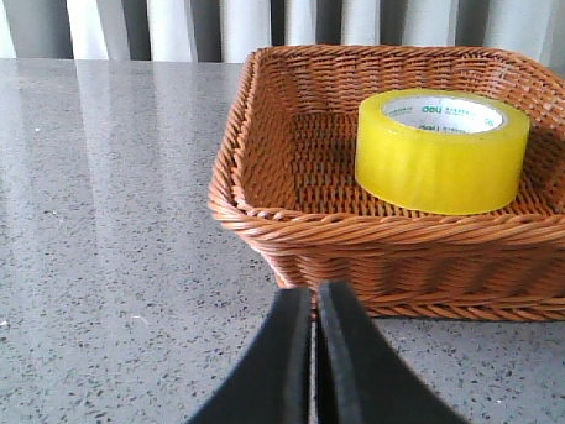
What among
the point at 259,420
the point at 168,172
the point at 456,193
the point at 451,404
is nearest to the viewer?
the point at 259,420

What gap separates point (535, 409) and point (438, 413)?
20.0cm

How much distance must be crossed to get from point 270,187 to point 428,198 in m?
0.097

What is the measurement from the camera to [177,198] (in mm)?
418

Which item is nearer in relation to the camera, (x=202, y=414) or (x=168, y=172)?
(x=202, y=414)

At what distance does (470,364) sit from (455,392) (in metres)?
0.019

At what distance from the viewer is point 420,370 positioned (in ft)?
0.869

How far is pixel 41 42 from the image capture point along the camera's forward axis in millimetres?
771

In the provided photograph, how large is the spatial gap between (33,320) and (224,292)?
0.090m

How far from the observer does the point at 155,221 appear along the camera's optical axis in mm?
390

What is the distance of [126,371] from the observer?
27.1 cm

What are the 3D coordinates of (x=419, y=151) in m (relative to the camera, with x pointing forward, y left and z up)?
(0.351, -0.081, 0.036)

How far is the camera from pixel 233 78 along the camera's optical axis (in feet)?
2.278

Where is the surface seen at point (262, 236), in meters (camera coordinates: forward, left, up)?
(0.240, 0.008, -0.010)

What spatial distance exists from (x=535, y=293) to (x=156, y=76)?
20.91 inches

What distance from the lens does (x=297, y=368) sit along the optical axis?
8.5cm

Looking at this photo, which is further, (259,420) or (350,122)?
(350,122)

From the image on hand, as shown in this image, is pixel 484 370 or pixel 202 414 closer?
pixel 202 414

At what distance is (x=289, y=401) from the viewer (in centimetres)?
7.7

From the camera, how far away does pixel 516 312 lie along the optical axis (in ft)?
0.934

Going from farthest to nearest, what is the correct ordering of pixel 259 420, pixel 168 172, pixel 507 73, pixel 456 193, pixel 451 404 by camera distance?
1. pixel 507 73
2. pixel 168 172
3. pixel 456 193
4. pixel 451 404
5. pixel 259 420

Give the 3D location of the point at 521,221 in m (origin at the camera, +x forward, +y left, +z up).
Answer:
(0.239, -0.096, -0.004)

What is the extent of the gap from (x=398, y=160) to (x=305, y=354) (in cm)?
28.1
